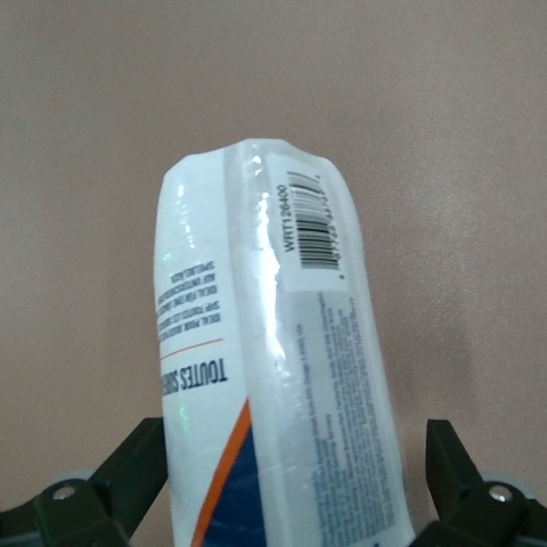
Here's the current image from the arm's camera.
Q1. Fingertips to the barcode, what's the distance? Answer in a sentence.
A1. Measured from the fingertips, the barcode is 8.6 cm away.

